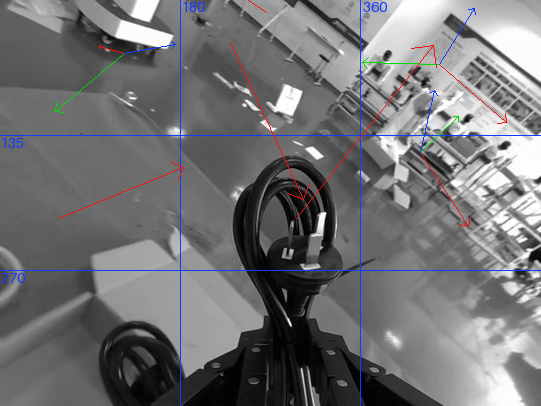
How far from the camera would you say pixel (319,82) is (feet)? roughly 23.5 feet
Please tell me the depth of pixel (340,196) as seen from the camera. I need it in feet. roughly 11.3 feet
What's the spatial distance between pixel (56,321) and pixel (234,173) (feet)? roughly 7.1 feet
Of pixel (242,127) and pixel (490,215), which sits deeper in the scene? pixel (490,215)
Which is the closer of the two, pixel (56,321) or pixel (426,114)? pixel (56,321)
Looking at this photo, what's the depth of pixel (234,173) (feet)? roughly 8.1 feet
